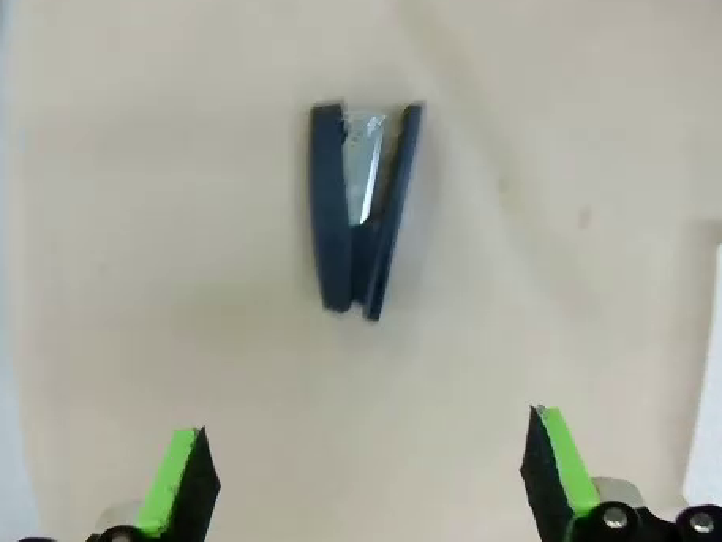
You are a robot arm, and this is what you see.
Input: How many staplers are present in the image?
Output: One stapler.
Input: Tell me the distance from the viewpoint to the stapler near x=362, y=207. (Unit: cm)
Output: Estimated at 31.1 centimeters.
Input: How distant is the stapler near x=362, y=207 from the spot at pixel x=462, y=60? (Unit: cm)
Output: My estimate is 11.1 centimeters.
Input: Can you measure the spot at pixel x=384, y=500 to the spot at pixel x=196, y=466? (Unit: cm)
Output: It comes to 26.6 centimeters.
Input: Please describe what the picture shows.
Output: The picture shows a dark stapler lying on a pale beige surface, with the green and black fingers of a gripper at the bottom corners.
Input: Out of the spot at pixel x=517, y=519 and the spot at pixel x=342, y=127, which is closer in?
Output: I'd say the spot at pixel x=342, y=127.
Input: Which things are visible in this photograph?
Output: A dark stapler, two green and black gripper fingers, and part of a white object at the right edge are visible on or above a beige surface.
